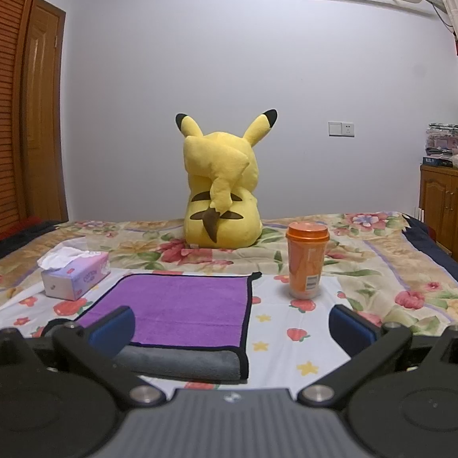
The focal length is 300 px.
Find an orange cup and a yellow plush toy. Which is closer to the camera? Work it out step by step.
Orange cup: at (308, 238), depth ~ 50.2 cm
Yellow plush toy: at (219, 161), depth ~ 80.2 cm
Depths: 50.2 < 80.2
Answer: orange cup
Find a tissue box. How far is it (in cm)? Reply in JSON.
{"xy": [69, 282], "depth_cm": 51.5}
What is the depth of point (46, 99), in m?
1.604
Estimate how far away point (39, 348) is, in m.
0.074
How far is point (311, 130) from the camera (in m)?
1.719
